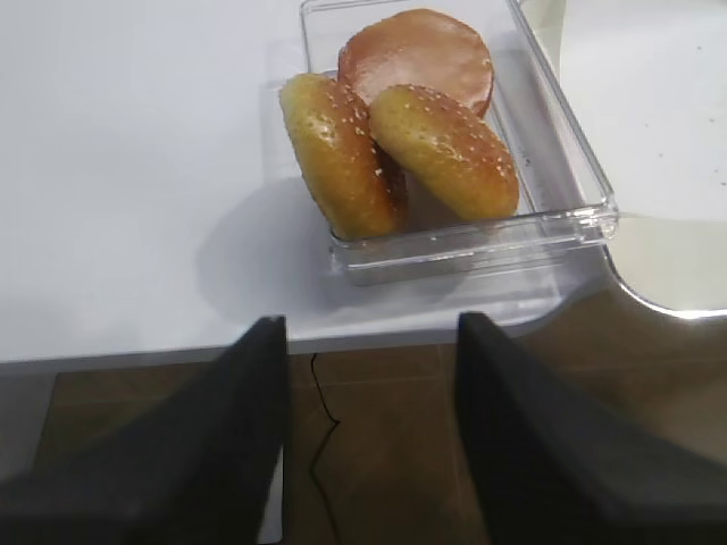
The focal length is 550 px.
which of point (52, 36) and the bun box at (454, 217) does the camera see from farther away
Answer in JSON. -> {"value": "point (52, 36)"}
distance camera point (683, 223)
Give it in cm. Answer in JSON. -> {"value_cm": 29.9}
What's the distance to point (90, 181) from the camera position, in cm? Answer in JSON. -> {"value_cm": 34.2}
Looking at this photo, what's the depth of point (295, 332), in cm? Answer in JSON. -> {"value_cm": 27.8}
What depth does the camera see point (6, 464) at, in cm? Answer in JSON. -> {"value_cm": 100.3}
distance camera point (695, 258)
Give it in cm. Answer in JSON. -> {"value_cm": 28.1}
